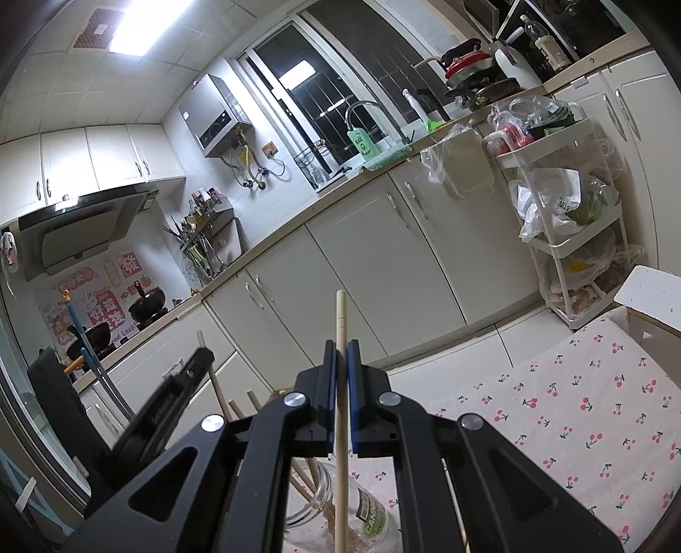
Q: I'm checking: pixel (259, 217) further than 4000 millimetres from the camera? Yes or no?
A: No.
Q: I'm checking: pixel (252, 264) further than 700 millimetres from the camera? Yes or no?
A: Yes.
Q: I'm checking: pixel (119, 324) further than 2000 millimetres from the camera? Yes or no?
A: No.
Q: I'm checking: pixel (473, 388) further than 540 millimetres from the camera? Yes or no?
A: No.
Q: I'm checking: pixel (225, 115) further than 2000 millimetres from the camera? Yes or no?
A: No.
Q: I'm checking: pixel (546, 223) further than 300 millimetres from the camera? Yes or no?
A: Yes.
